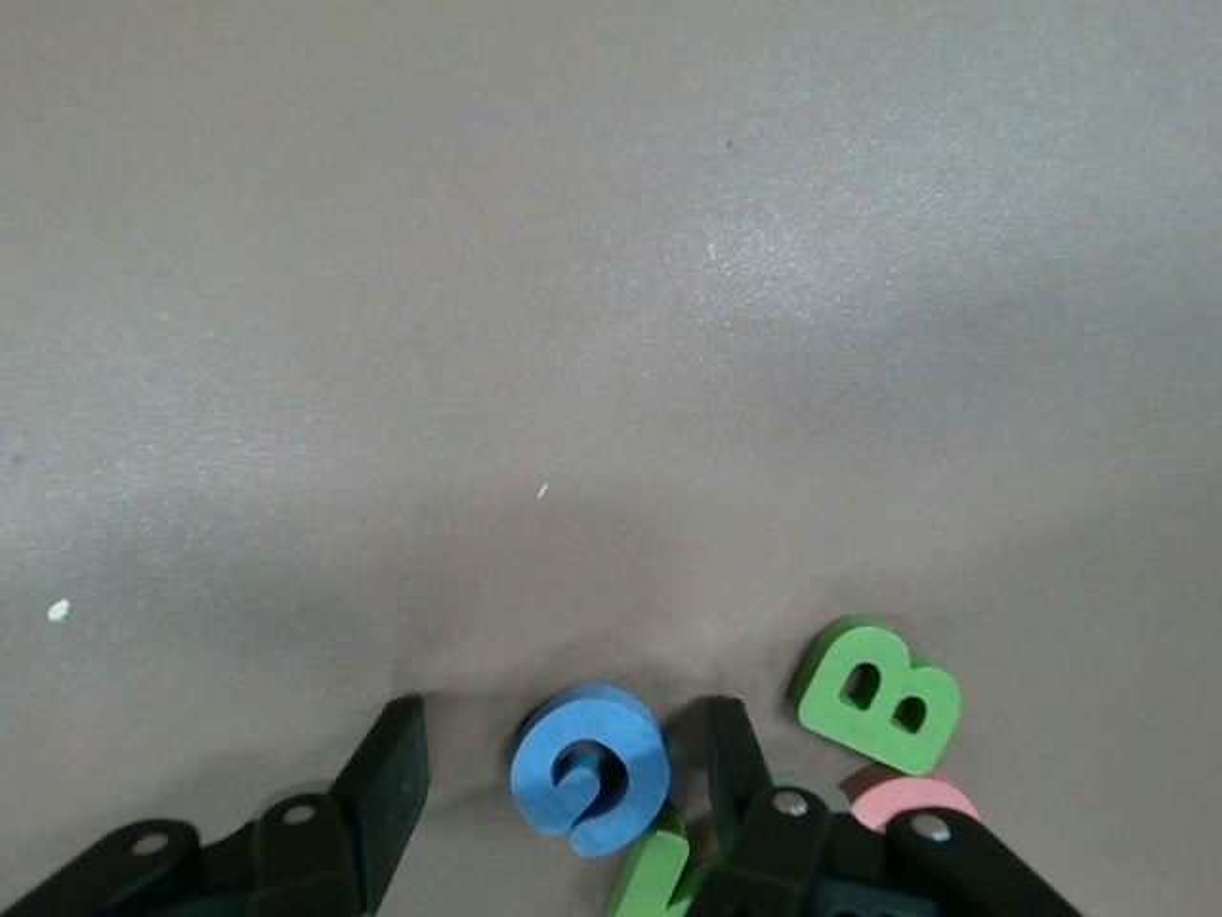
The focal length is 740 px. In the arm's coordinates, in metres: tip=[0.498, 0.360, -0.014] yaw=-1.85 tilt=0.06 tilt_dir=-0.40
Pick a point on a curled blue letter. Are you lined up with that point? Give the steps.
Curled blue letter: at (594, 767)
Where the gripper would land: (566, 730)
Offset right in the picture ~ 0.006 m
Offset up in the picture ~ -0.003 m
Picture right, in the arm's axes = (cos(yaw), sin(yaw)) = (cos(-1.85), sin(-1.85)) = (-0.276, -0.961)
Picture up, in the arm's axes = (-sin(yaw), cos(yaw)) = (0.961, -0.276)
Move = offset right * picture right + offset up * picture up = 0.006 * (-0.276, -0.961) + (-0.003) * (0.961, -0.276) = (-0.005, -0.005) m
Target = tip + move = (0.498, 0.360) + (-0.005, -0.005) = (0.493, 0.355) m
Length of the move = sqrt((-0.005)**2 + (-0.005)**2) = 0.007 m
Lined up (within 0.02 m)? 0.007 < 0.02, so yes
